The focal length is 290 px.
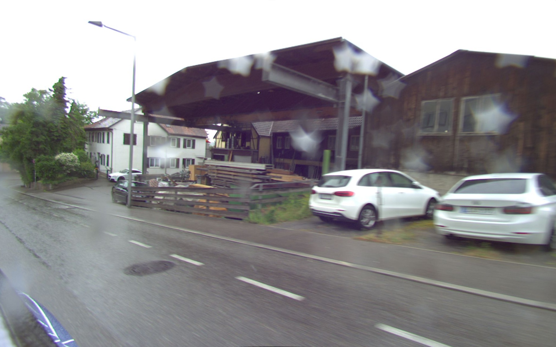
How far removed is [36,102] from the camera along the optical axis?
3298cm

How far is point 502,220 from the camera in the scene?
4.94 metres

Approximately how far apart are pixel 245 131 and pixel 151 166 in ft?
46.7

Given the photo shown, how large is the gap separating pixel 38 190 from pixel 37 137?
19.2ft

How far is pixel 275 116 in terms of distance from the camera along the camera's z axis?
21.2m

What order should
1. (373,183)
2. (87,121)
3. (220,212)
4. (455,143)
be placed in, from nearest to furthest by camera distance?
(373,183) → (455,143) → (220,212) → (87,121)

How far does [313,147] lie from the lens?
27.7m

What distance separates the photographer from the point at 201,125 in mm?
28913

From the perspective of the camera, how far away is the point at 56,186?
2908cm

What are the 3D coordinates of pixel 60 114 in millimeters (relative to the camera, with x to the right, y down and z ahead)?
(-24430, -6438, 33149)

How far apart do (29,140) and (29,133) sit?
87 centimetres

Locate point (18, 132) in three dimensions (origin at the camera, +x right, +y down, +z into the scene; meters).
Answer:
(-28.44, -4.35, 32.23)

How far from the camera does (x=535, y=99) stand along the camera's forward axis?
8231mm

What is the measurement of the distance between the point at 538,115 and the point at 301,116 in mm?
12714

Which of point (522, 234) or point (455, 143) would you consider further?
point (455, 143)

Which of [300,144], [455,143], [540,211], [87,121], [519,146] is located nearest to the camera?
[540,211]

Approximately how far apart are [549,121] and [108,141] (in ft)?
121

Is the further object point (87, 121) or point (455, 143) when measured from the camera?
point (87, 121)

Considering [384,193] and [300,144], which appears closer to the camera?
[384,193]

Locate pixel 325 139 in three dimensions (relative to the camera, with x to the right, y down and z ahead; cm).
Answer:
(470, -290, 2627)

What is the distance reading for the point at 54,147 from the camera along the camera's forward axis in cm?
3352

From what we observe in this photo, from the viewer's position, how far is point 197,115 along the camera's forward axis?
29.9 m

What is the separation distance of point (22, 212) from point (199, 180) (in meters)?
8.77
